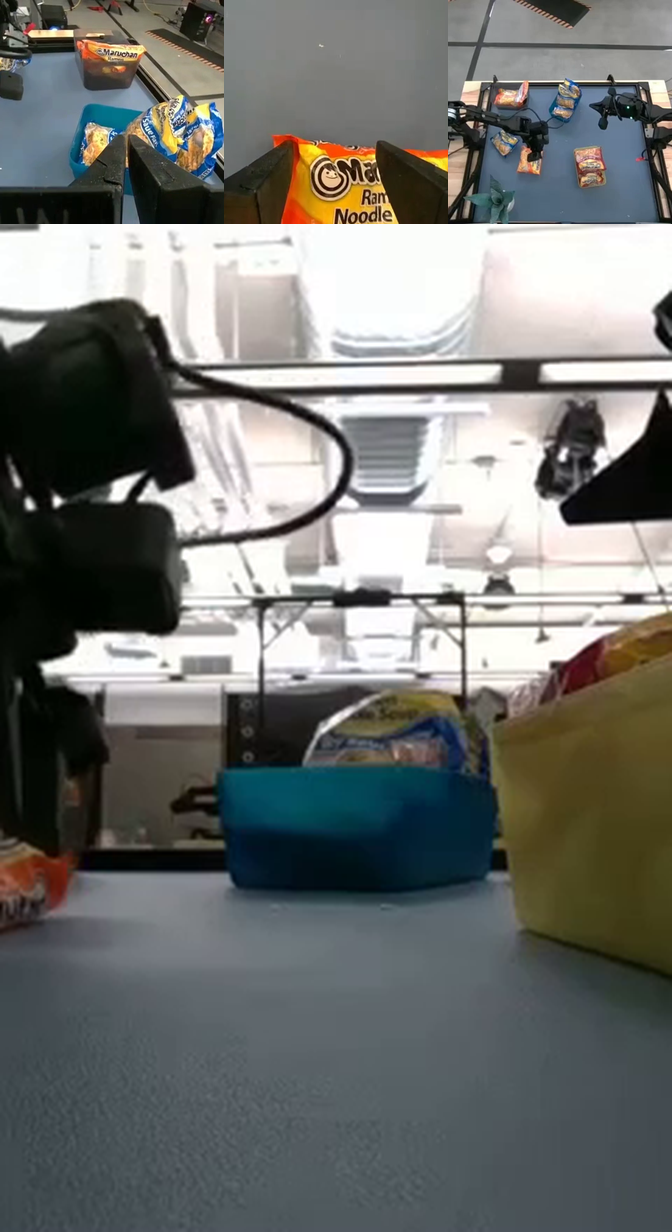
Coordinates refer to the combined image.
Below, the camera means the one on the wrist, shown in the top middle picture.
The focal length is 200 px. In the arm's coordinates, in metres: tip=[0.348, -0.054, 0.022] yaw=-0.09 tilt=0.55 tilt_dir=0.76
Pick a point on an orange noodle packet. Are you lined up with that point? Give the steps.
Orange noodle packet: at (356, 183)
Spot straight below the gripper: (335, 148)
Gap right in the image ≈ 0.009 m
Gap up in the image ≈ -0.018 m
Image right, in the arm's axes = (cos(yaw), sin(yaw)) = (cos(-0.09), sin(-0.09)) = (0.996, -0.090)
Image up, in the arm's axes = (-sin(yaw), cos(yaw)) = (0.090, 0.996)
Move = gap right * image right + gap up * image up = 0.009 * (0.996, -0.090) + (-0.018) * (0.090, 0.996) = (0.007, -0.019) m
New position = tip + move = (0.348, -0.054) + (0.007, -0.019) = (0.355, -0.073) m
Distance to move = sqrt(0.007^2 + (-0.019)^2) = 0.02025 m
Lined up (within 0.02 m)? 0.02025 >= 0.02, so no
